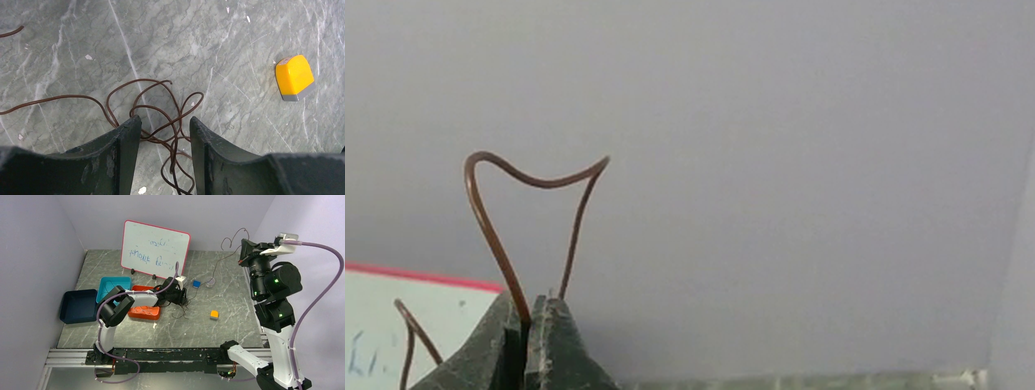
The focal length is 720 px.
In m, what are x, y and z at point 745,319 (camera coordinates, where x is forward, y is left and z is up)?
(0.808, -0.057, -0.137)

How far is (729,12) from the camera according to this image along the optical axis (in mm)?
630

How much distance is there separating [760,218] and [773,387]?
0.22 m

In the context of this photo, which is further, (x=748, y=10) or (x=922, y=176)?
(x=922, y=176)

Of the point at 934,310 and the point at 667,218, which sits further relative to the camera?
the point at 934,310

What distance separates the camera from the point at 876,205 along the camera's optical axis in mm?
734

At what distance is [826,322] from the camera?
81.3cm

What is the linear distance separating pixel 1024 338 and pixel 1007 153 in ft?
0.60

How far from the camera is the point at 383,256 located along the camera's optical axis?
2.454ft

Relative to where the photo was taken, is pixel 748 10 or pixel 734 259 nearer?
pixel 748 10

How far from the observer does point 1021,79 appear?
0.67 metres

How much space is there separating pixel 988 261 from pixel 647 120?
1.216ft

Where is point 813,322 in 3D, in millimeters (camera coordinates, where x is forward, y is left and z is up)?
(812, -129, -140)

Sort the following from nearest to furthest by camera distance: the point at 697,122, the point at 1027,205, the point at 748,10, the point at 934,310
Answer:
1. the point at 748,10
2. the point at 697,122
3. the point at 1027,205
4. the point at 934,310

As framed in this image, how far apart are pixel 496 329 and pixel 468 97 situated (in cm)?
58.0

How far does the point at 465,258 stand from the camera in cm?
75.4

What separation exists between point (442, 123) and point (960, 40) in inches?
18.27

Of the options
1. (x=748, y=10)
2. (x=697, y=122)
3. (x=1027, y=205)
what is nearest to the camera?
(x=748, y=10)

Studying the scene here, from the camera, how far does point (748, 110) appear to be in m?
0.68

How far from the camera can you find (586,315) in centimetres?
76.9

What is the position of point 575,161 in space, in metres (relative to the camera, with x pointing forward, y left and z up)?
(0.699, 0.115, 0.032)

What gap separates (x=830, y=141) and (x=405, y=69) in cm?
39.9

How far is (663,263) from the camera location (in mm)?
765
